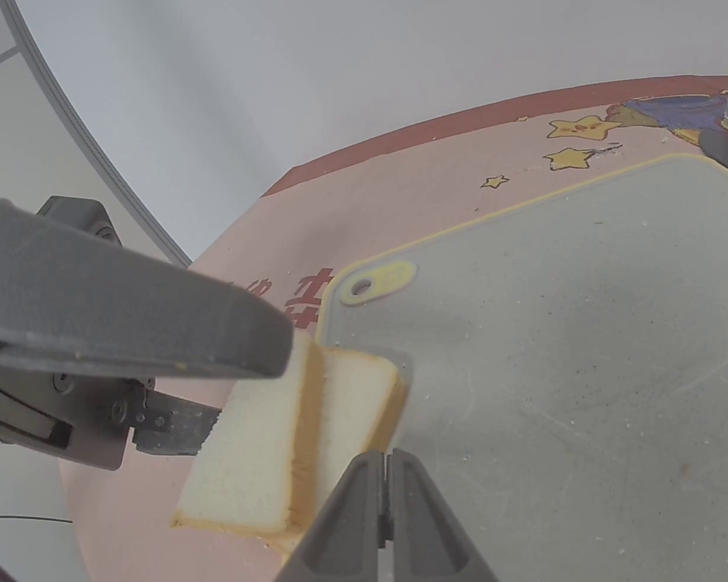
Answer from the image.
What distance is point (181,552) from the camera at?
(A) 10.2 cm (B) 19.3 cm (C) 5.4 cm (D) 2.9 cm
(A) 10.2 cm
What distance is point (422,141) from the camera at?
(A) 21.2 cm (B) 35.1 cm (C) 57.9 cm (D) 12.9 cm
(B) 35.1 cm
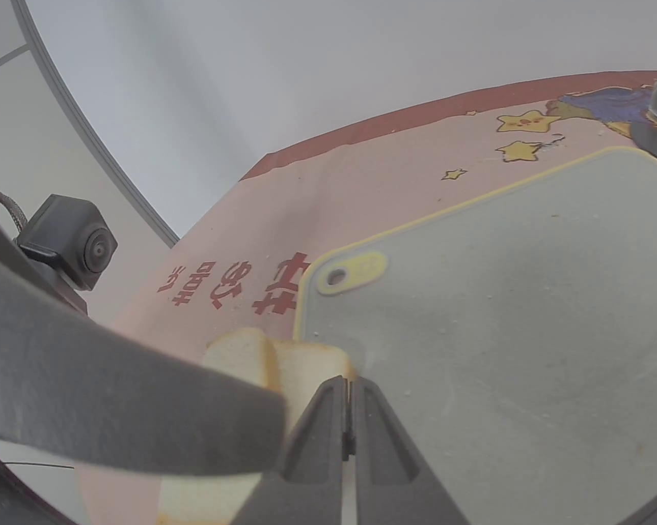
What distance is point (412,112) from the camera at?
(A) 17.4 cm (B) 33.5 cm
(B) 33.5 cm
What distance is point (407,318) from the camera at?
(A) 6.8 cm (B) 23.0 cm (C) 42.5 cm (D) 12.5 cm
(D) 12.5 cm
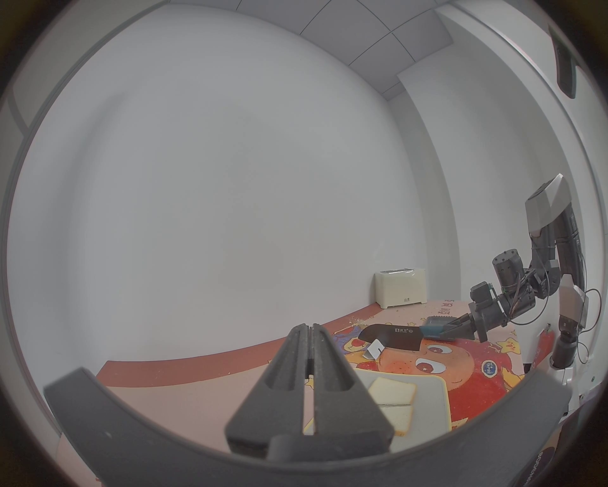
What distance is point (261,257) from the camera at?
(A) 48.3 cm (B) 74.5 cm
(A) 48.3 cm
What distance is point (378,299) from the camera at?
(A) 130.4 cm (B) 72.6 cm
(B) 72.6 cm
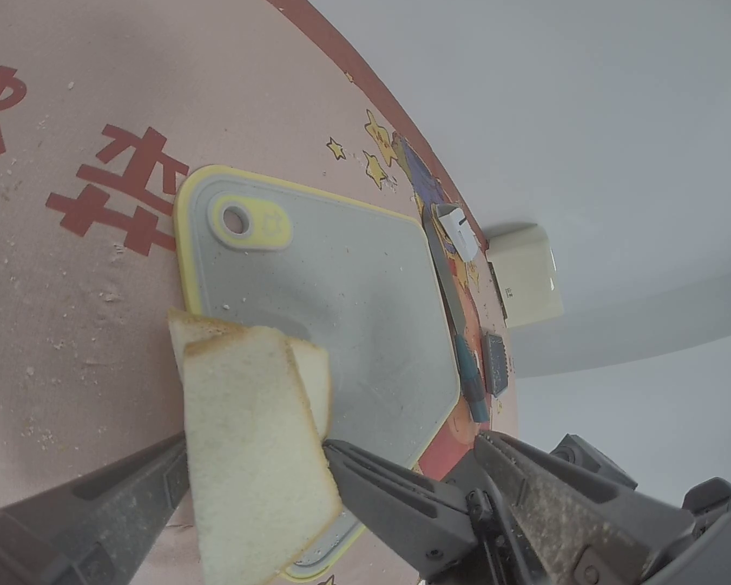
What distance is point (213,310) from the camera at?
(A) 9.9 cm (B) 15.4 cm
(A) 9.9 cm
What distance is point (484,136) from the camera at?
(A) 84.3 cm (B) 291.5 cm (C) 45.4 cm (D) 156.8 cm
(C) 45.4 cm
